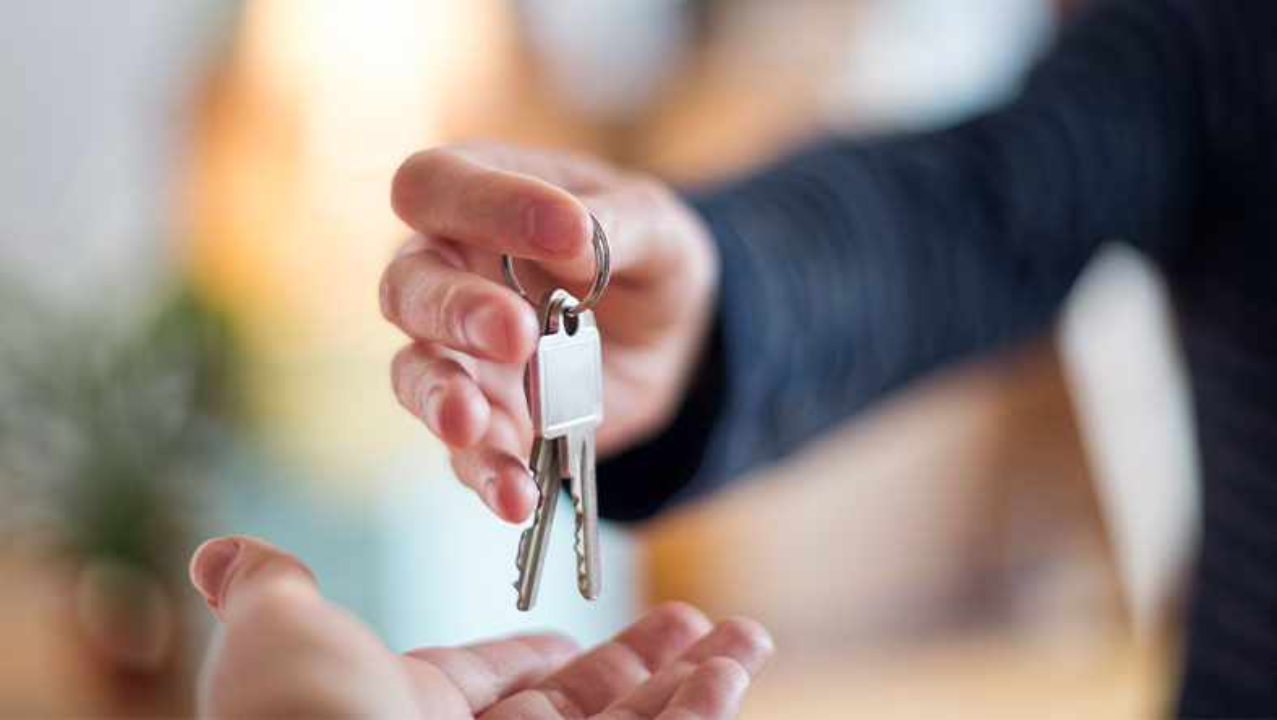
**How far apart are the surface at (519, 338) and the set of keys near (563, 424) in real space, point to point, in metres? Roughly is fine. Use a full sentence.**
A straight line from the surface at (519, 338) to the set of keys near (563, 424) would be 0.03 metres long.

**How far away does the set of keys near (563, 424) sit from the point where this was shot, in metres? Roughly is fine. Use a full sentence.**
The range from the camera to the set of keys near (563, 424) is 0.37 metres.

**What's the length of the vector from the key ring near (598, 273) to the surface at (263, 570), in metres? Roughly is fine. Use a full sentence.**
The distance separating the key ring near (598, 273) and the surface at (263, 570) is roughly 0.09 metres.

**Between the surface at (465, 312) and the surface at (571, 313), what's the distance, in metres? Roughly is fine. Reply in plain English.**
Straight-line distance, the surface at (465, 312) to the surface at (571, 313): 0.03 metres.

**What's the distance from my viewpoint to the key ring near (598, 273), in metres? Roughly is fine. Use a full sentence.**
The z-distance from the camera to the key ring near (598, 273) is 0.38 metres.

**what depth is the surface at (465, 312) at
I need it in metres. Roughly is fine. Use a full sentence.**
The surface at (465, 312) is at a depth of 0.36 metres.

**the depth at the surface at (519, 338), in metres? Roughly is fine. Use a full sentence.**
The surface at (519, 338) lies at roughly 0.35 metres from the camera.

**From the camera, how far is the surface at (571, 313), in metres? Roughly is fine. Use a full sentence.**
The depth of the surface at (571, 313) is 0.38 metres.

